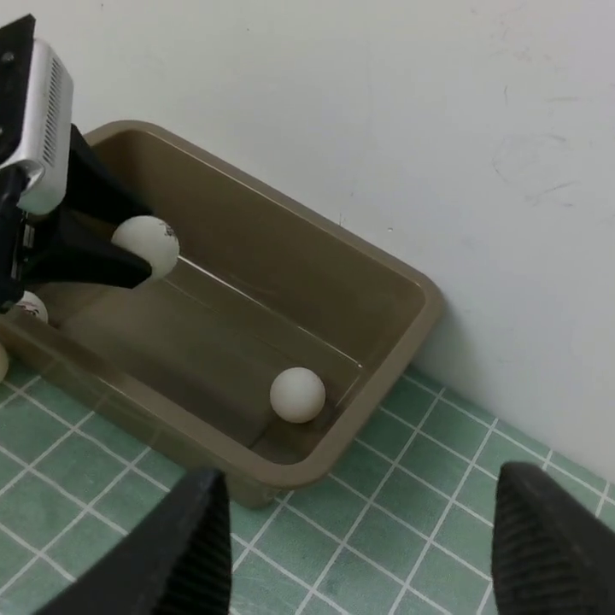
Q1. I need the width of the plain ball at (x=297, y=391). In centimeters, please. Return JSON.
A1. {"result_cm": 4.0}

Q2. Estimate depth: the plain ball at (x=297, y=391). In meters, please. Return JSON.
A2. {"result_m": 0.558}

